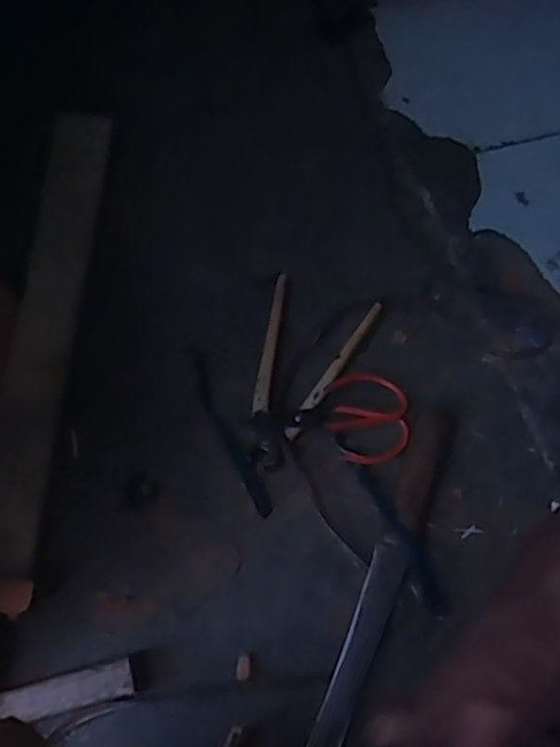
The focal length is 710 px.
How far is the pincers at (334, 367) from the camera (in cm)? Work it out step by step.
Opposite edges: (381, 303), (260, 464)
Actual size ~ 20.8 cm
Size in the image = sqrt((381 - 260)**2 + (464 - 303)**2) = 201 px
Depth = focal length * actual size / size in the image = 710 * 20.8 / 201 = 73.5 cm
